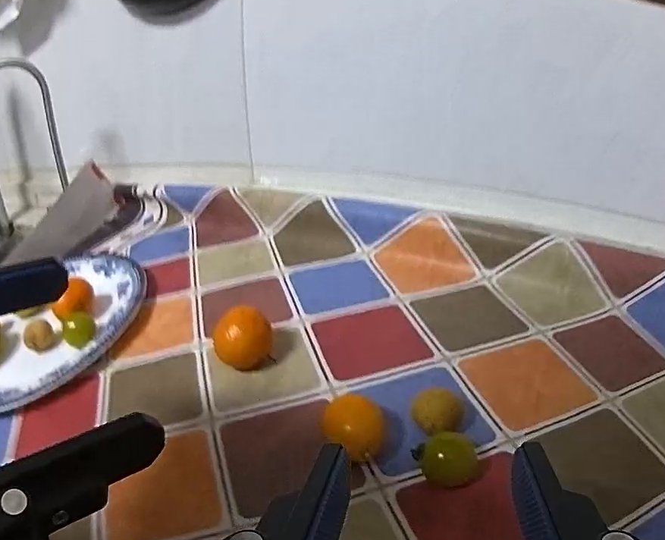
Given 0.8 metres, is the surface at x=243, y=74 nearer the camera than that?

Yes

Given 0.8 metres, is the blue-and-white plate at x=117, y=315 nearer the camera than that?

Yes

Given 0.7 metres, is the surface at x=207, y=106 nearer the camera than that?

Yes

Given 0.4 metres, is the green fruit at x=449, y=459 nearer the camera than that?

Yes

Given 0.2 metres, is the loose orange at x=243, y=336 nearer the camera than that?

No

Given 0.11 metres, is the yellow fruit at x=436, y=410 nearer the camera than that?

No

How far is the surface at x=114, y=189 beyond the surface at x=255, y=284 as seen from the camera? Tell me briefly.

0.155 metres.

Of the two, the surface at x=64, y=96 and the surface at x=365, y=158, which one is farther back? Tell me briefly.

It would be the surface at x=64, y=96.

